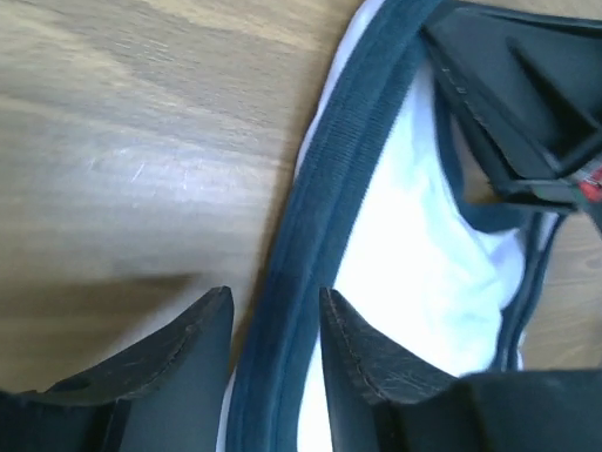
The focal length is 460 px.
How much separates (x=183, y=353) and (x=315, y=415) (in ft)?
0.403

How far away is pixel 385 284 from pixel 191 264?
9.9 cm

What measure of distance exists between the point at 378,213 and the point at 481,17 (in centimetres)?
8.6

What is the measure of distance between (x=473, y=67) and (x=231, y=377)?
14.9 cm

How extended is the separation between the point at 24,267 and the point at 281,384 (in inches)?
3.90

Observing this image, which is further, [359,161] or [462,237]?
[462,237]

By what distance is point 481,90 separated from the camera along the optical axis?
177mm

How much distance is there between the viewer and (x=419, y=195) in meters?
0.220

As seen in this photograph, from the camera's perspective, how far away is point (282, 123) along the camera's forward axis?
17.6cm

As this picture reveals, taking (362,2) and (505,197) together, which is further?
(505,197)

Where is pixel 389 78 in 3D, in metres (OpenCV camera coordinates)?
(0.034, -0.058, 0.182)

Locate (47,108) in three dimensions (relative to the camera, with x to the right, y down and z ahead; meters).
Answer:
(-0.069, -0.032, 0.125)

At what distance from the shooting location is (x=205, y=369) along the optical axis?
117 millimetres

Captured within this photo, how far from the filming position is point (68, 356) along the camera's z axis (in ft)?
0.440

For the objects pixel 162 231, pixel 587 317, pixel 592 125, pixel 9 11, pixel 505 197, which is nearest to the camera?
pixel 9 11

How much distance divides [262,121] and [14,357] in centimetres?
11.0

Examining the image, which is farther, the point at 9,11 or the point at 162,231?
the point at 162,231

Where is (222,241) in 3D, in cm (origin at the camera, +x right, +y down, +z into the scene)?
(-2.8, 0.6, 16.4)

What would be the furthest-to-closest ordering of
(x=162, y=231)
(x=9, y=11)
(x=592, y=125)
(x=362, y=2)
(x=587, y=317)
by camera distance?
(x=587, y=317), (x=362, y=2), (x=592, y=125), (x=162, y=231), (x=9, y=11)

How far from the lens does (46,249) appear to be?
12.8 cm

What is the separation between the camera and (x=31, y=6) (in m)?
0.120

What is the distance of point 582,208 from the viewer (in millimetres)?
174

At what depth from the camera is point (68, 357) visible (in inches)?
5.28
